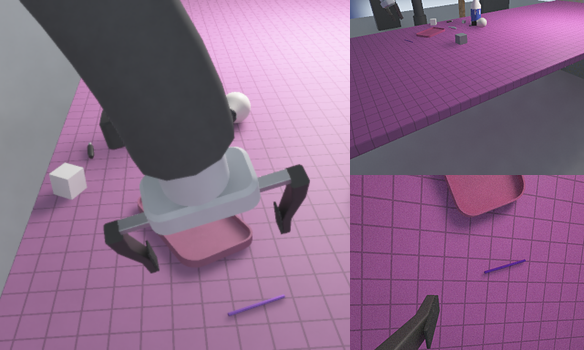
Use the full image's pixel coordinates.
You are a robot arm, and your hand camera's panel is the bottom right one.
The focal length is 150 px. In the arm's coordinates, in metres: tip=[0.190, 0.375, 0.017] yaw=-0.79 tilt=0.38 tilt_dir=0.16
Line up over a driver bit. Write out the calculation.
Driver bit: at (504, 266)
Going straight down, the gripper lands at: (476, 276)
Gap right in the image ≈ 0.037 m
Gap up in the image ≈ 0.012 m
Image right, in the arm's axes = (cos(yaw), sin(yaw)) = (cos(-0.79), sin(-0.79)) = (0.704, -0.710)
Image up, in the arm's axes = (-sin(yaw), cos(yaw)) = (0.710, 0.704)
Move = gap right × image right + gap up × image up = 0.037 × (0.704, -0.710) + 0.012 × (0.710, 0.704) = (0.035, -0.018) m
Target = tip + move = (0.190, 0.375) + (0.035, -0.018) = (0.225, 0.357) m
Distance to move = √(0.035² + (-0.018)²) = 0.039 m
Lined up already (within 0.02 m)? 0.039 ≥ 0.02, so no
